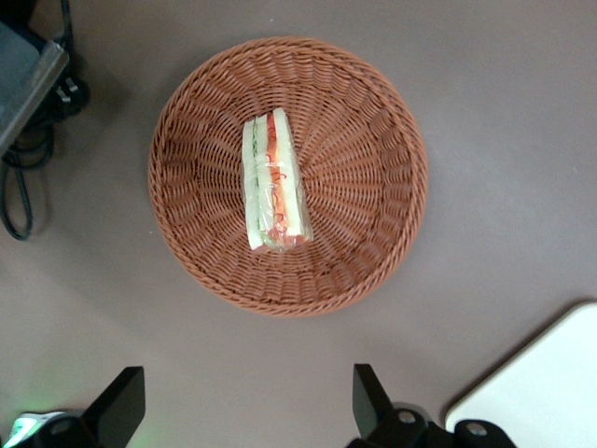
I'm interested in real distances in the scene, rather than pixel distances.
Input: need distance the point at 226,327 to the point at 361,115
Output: approx. 0.324 m
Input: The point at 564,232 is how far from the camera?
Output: approx. 0.416 m
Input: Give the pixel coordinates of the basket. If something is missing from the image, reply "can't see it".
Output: 373,140
